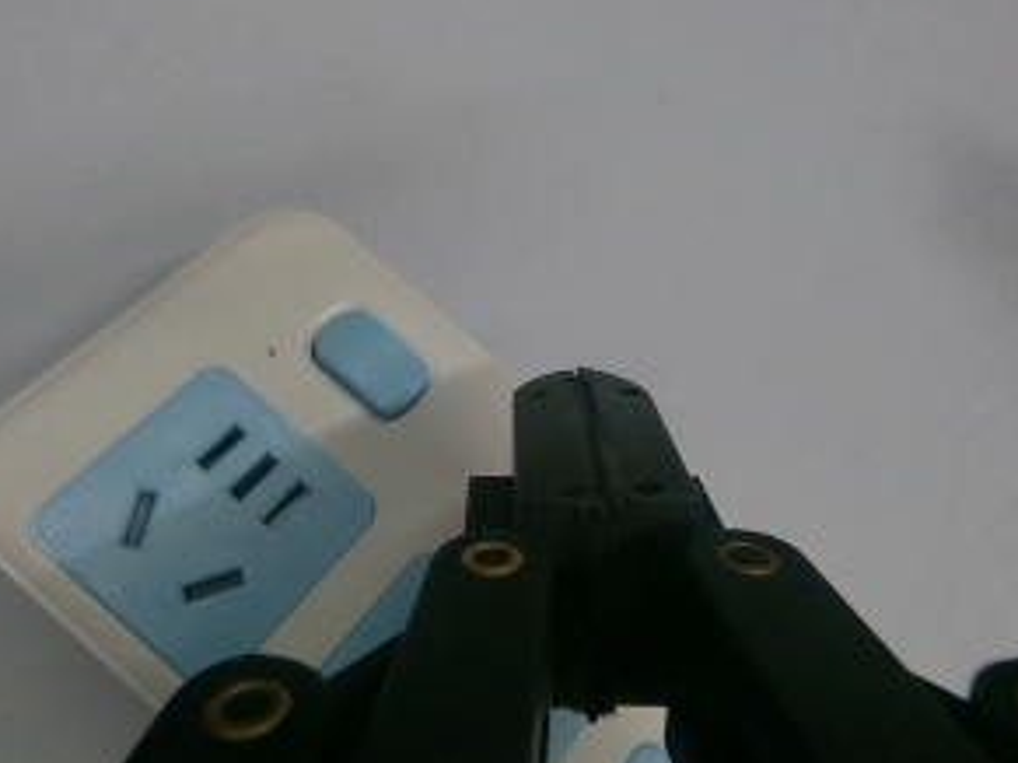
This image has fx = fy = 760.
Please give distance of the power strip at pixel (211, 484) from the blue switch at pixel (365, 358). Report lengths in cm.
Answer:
~3.0 cm.
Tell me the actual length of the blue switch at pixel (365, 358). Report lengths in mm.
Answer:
~19 mm.
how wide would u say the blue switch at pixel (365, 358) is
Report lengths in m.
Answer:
~0.012 m.
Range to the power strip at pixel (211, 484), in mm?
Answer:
~107 mm.
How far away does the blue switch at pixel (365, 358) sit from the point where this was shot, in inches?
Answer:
~4.7 in.
